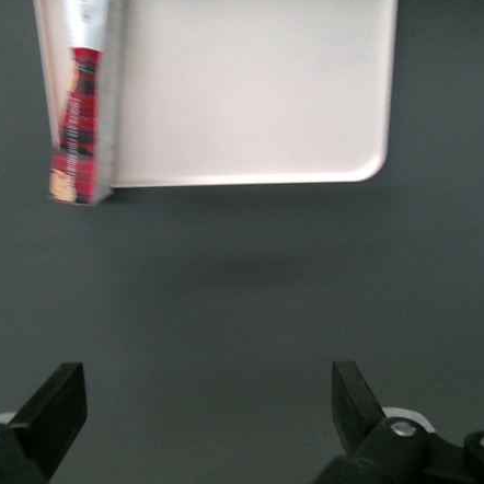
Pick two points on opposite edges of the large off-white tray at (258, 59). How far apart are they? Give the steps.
True size ≈ 30.4 cm
Opposite edges: (123, 72), (391, 72)
Size in pixels = 391 - 123 = 268 px
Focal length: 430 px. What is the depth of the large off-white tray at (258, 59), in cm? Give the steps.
Depth = focal length * true size / size in pixels = 430 * 30.4 / 268 = 48.8 cm
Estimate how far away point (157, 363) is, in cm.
58.2
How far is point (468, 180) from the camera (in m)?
0.516
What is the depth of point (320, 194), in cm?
51.9
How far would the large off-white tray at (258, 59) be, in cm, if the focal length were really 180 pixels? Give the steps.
Depth = focal length * true size / size in pixels = 180 * 30.4 / 268 = 20.4 cm
